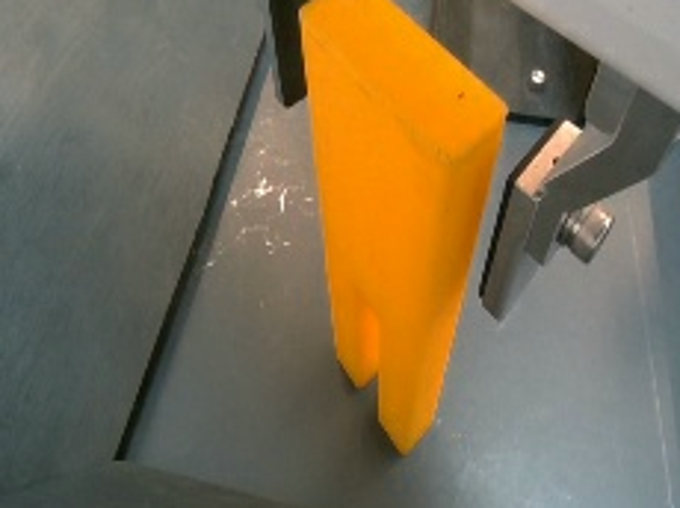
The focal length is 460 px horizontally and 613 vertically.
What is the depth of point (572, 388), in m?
0.229
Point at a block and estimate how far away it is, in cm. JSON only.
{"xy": [406, 137], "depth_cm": 9.8}
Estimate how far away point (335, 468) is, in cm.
21.4
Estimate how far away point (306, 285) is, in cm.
25.6
